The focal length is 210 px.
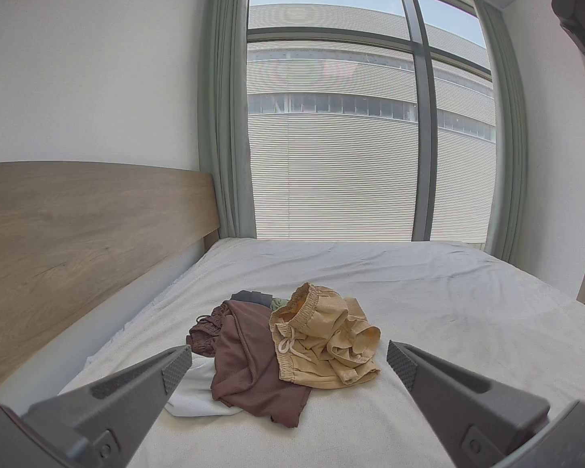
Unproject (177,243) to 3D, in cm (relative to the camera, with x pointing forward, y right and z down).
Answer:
(90.1, -53.9, 4.3)

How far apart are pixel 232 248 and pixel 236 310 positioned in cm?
80.5

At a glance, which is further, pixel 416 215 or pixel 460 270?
pixel 416 215

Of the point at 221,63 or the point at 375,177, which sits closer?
the point at 221,63

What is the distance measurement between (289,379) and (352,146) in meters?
1.573

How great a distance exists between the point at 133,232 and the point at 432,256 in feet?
4.965

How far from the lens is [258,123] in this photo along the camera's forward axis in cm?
147.2

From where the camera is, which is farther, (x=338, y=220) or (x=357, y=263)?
(x=338, y=220)

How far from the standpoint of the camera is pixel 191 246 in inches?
43.12

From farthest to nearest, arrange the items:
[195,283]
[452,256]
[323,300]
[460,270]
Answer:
[452,256] > [460,270] > [195,283] > [323,300]

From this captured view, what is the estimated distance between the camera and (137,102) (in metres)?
0.656

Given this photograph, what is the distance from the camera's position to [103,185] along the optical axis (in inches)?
18.70

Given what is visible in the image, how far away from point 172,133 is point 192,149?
0.880 feet

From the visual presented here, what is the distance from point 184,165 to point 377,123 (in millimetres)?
1442

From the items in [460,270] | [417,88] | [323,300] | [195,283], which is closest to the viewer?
[323,300]

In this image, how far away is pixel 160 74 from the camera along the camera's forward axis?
77.3cm

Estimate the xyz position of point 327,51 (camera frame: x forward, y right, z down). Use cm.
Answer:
(135.1, 28.7, -146.4)

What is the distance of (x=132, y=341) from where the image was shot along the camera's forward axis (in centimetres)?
42.1

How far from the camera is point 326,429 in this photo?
27.6 cm

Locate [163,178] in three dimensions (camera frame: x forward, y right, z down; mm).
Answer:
(806, -558, -247)

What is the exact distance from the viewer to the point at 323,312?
1.442 ft

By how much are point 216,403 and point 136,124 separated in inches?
39.14

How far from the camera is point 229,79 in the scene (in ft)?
3.944
